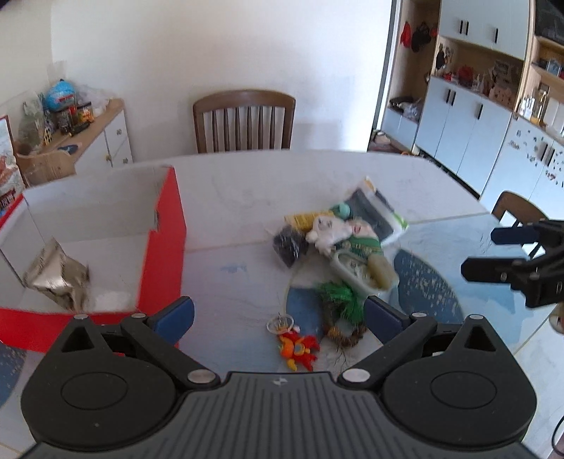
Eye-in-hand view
Give the 3D distance separating the spot at (177,358) and the spot at (131,169).
31 cm
Please report the distance between the lens and the spot at (177,358).
7 cm
For my depth test, please say which of the spot at (486,290) and the spot at (185,117) is the farther object.
The spot at (185,117)
what depth is the spot at (131,169) at
30 cm
What's the depth of the spot at (496,222) in this frame?
47 cm
What is the distance between the spot at (257,297) and the spot at (486,290), measured point to point?
36 cm
